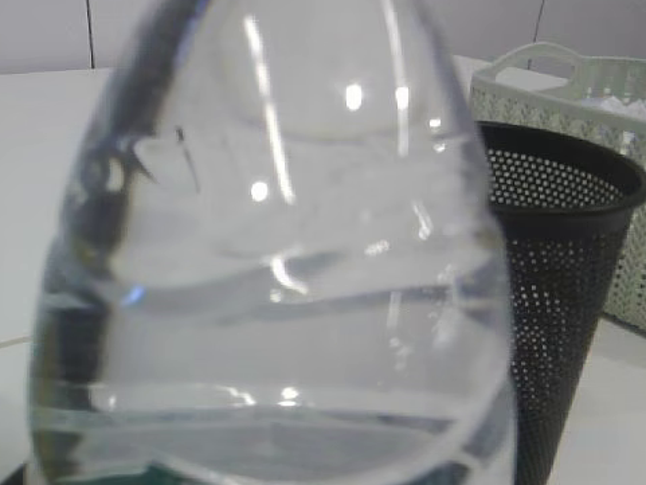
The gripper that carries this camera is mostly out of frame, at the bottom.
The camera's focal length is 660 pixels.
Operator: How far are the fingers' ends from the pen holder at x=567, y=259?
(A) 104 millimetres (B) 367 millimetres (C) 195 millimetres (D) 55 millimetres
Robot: (A)
